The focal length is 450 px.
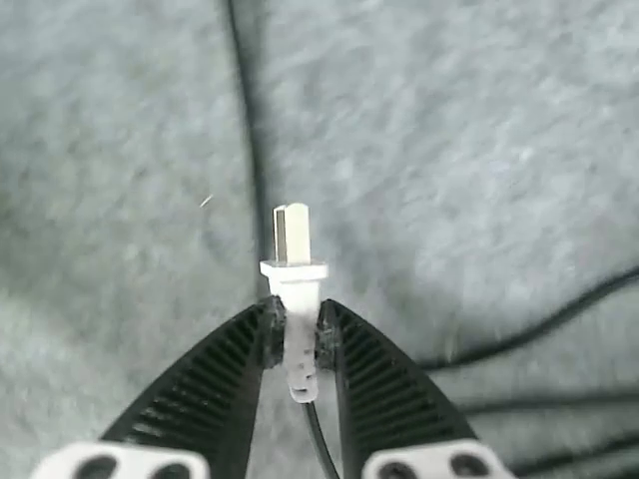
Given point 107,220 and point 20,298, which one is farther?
point 20,298

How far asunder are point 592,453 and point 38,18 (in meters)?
0.255

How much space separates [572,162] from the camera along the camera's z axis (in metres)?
0.132

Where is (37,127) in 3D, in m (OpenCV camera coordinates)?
(-0.108, -0.041, 0.166)

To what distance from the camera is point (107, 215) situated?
176mm

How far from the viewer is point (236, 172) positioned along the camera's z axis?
15.6 cm

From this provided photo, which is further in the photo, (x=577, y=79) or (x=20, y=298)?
(x=20, y=298)

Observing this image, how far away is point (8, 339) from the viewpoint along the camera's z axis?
221mm

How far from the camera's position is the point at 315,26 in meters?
0.132

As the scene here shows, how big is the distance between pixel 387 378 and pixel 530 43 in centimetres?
9.6

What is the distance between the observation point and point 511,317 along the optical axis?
15.7 cm

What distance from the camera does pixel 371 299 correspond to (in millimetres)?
167

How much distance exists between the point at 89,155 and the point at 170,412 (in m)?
0.118

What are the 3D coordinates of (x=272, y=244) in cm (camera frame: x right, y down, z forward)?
(-2.1, 0.2, 16.6)

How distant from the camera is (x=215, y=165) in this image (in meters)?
0.157

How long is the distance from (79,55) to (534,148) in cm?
14.9

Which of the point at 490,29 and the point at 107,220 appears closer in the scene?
the point at 490,29
